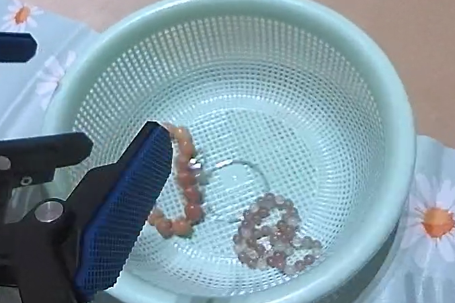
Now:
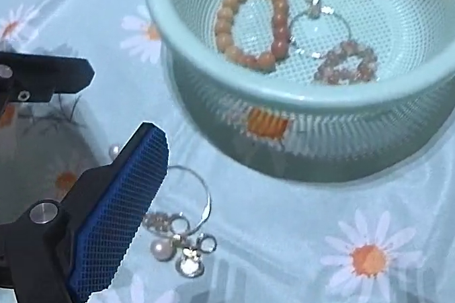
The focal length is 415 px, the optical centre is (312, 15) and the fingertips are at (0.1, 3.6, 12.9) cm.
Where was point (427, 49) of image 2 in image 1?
[353, 193]
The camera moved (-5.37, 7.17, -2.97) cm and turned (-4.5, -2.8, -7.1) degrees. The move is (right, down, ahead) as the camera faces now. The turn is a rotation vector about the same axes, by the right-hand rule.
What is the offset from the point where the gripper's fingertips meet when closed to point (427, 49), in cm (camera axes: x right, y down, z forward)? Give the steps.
Same point in image 1: (353, 193)
Lens distortion: too large to triangulate
Depth by eye ≈ 27.8 cm
Right of the camera ≈ 7.9 cm
Down from the camera ≈ 2.3 cm
Offset = (right, down, depth) − fingertips = (7.9, 2.3, 27.8) − (0.1, 3.6, 12.9) = (7.8, -1.3, 14.9) cm
Between the fingers? no
